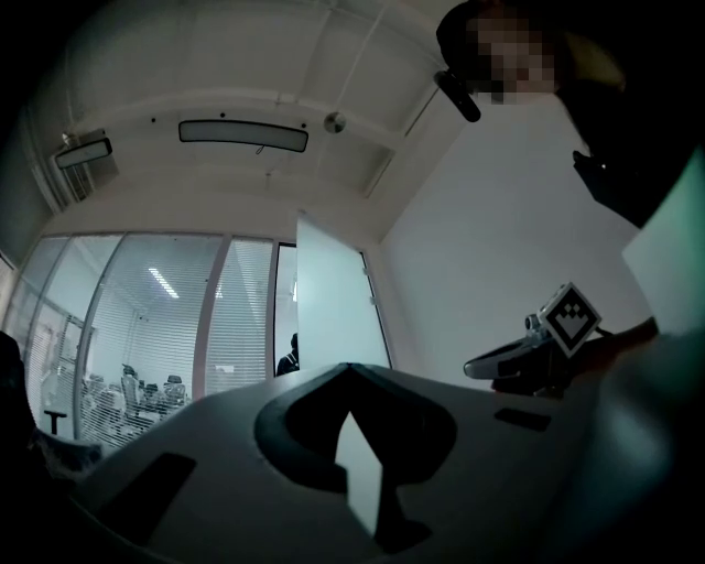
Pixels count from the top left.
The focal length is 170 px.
Pixel (278, 170): less than 4 metres from camera? Yes or no? -> yes
between pixel (250, 243) and pixel (467, 292) which is further from camera -> pixel (250, 243)
Compute the depth of pixel (456, 304) in camera coordinates. -> approximately 1.05 metres
